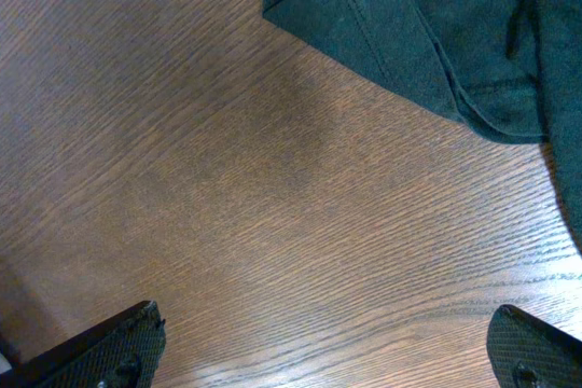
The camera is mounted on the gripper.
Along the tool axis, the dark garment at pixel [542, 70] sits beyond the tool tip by 9 centimeters.
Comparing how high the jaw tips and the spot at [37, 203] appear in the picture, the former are lower.
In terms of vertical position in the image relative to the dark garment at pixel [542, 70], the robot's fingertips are further down.
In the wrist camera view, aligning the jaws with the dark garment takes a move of 9 centimeters right and 6 centimeters up.
